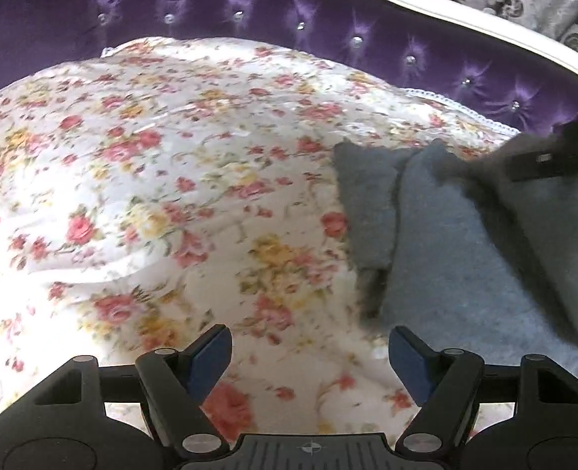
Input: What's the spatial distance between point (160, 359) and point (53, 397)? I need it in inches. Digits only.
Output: 1.3
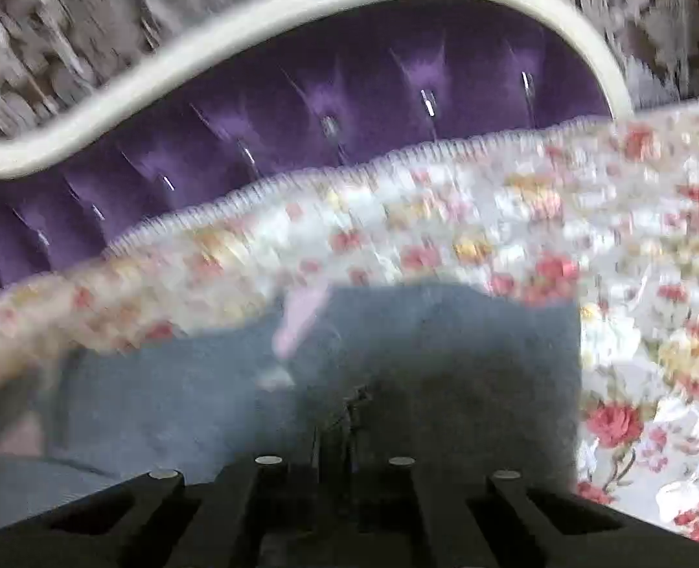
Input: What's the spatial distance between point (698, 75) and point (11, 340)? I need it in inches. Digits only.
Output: 31.6
